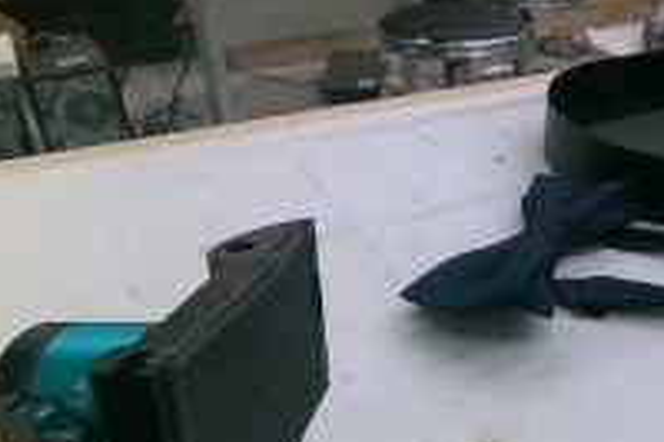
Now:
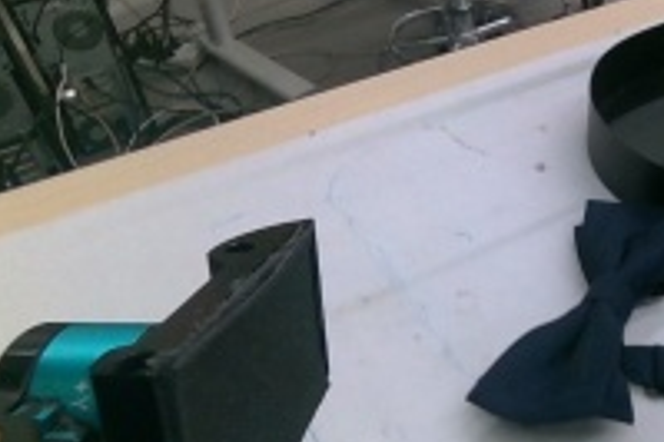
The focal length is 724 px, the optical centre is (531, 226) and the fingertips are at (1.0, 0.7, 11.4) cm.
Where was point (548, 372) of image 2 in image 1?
[478, 279]
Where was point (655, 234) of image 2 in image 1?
[594, 194]
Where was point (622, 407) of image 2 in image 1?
[543, 304]
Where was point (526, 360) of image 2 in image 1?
[459, 271]
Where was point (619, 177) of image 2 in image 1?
[566, 159]
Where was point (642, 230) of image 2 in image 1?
[582, 193]
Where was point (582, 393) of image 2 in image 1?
[507, 291]
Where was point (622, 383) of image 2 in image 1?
[546, 290]
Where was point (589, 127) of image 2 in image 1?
[546, 131]
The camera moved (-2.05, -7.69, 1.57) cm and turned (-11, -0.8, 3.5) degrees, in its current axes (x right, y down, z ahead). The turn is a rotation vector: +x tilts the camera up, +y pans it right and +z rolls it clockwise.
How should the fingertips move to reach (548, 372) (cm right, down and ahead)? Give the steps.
Match in image 1: (478, 279)
Lens distortion: small
Corrected for the turn = (478, 279) rotated by (11, 0.8, -3.5) degrees = (487, 142)
Parallax in y = 142 - 372 = -230 px
Pixels from centre = 142 - 226 = -84 px
Depth = (focal length * move down - pixels from centre * move ahead) / parallax = (724 * (-7.69) - (-84) * 1.57) / (-230) = (-5567.56 - (-131.88)) / (-230) = -5435.68 / (-230) = 23.6 cm
Right of the camera = (x - centre x) * depth / focal length = (548 - 531) * 23.6 / 724 = 0.6 cm
Down from the camera = (y - centre y) * depth / focal length = (372 - 226) * 23.6 / 724 = 4.8 cm
From the fingertips = (right, down, depth) - fingertips = (0.6, 4.8, 23.6) - (1.0, 0.7, 11.4) = (-0.4, 4.1, 12.2) cm
Between the fingers? no
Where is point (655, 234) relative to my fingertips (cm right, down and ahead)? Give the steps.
Match in image 1: (594, 194)
Lens distortion: small
Corrected for the turn = (594, 194) rotated by (11, 0.8, -3.5) degrees = (600, 47)
Parallax in y = 47 - 234 = -187 px
Pixels from centre = 47 - 226 = -179 px
Depth = (focal length * move down - pixels from centre * move ahead) / parallax = (724 * (-7.69) - (-179) * 1.57) / (-187) = (-5567.56 - (-281.03)) / (-187) = -5286.53 / (-187) = 28.3 cm
Right of the camera = (x - centre x) * depth / focal length = (655 - 531) * 28.3 / 724 = 4.8 cm
Down from the camera = (y - centre y) * depth / focal length = (234 - 226) * 28.3 / 724 = 0.3 cm
From the fingertips = (right, down, depth) - fingertips = (4.8, 0.3, 28.3) - (1.0, 0.7, 11.4) = (3.8, -0.4, 16.9) cm
Between the fingers? no
